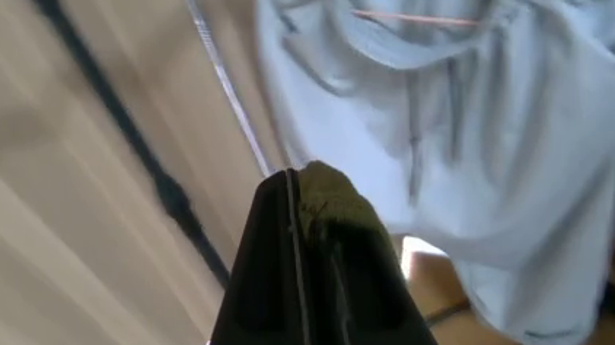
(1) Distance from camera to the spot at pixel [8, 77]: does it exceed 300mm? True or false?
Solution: true
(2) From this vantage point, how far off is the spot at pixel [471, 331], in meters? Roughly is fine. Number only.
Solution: 1.13
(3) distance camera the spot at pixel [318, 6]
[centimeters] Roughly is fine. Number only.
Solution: 46
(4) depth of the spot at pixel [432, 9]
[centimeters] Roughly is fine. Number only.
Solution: 43
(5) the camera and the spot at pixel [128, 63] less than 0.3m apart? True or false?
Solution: false
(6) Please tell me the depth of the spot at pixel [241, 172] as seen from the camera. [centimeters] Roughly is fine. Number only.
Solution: 82
